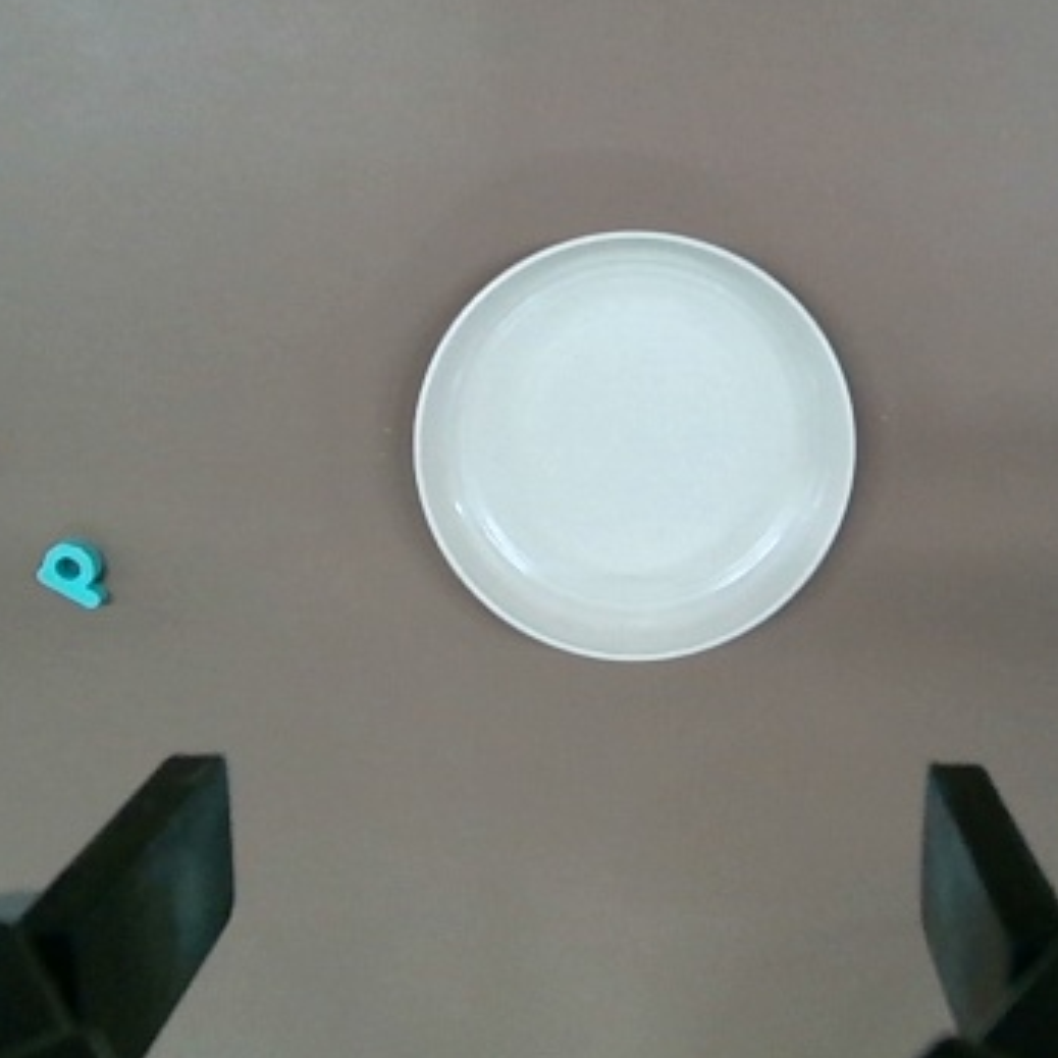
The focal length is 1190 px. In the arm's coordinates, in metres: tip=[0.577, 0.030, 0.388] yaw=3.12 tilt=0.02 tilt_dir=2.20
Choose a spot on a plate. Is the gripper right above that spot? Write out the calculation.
Plate: at (634, 432)
Spot straight below the gripper: (622, 378)
Error right in the image ≈ 0.006 m
Error up in the image ≈ -0.025 m
Image right, in the arm's axes = (cos(yaw), sin(yaw)) = (cos(3.12), sin(3.12)) = (-1.000, 0.022)
Image up, in the arm's axes = (-sin(yaw), cos(yaw)) = (-0.022, -1.000)
Move = error right · image right + error up · image up = 0.006 · (-1.000, 0.022) + (-0.025) · (-0.022, -1.000) = (-0.005, 0.025) m
Goal = tip + move = (0.577, 0.030) + (-0.005, 0.025) = (0.572, 0.055) m
Distance to move = √((-0.005)² + 0.025²) = 0.025 m
Lined up (within 0.02 m)? 0.025 ≥ 0.02, so no
